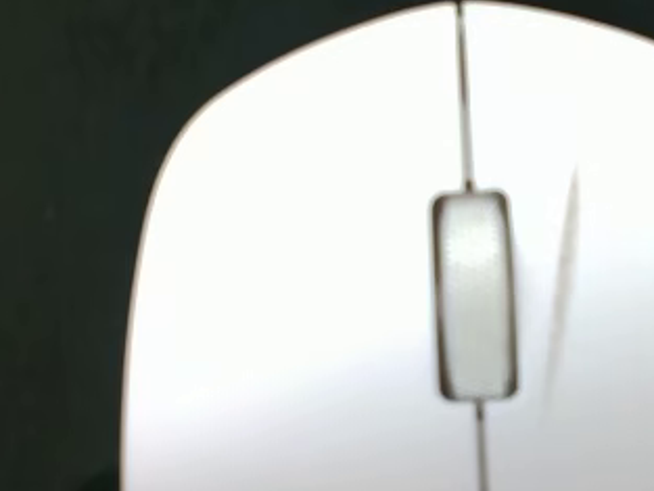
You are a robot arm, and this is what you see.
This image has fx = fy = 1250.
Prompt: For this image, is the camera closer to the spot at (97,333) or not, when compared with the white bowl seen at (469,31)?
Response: No white bowl in view, so I can't say.

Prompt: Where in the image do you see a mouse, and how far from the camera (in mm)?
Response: (485,381), 103 mm

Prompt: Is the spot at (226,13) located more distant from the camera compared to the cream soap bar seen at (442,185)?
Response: I can't find the cream soap bar in this picture.

